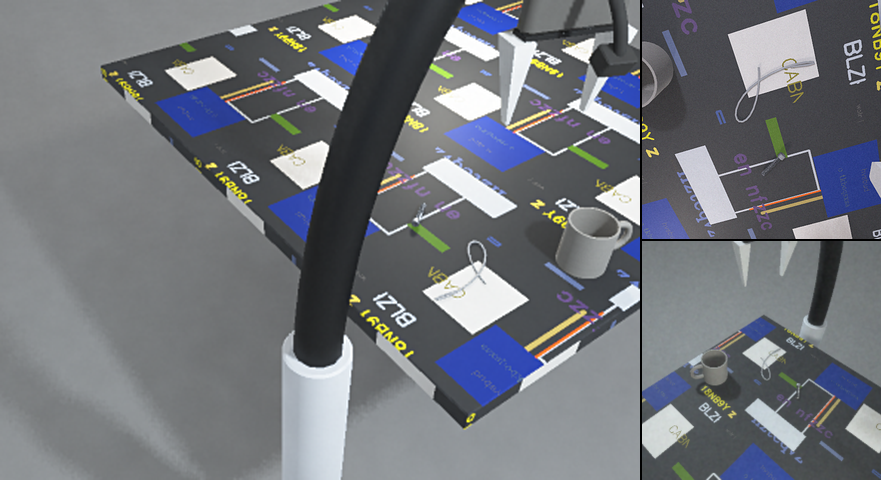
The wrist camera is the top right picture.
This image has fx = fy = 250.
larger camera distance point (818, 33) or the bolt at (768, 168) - The bolt at (768, 168)
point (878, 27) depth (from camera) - 37 cm
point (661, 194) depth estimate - 46 cm
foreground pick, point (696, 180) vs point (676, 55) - Point (676, 55)
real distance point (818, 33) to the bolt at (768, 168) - 23 cm
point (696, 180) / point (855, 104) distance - 30 cm
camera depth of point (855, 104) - 41 cm
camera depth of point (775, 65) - 38 cm
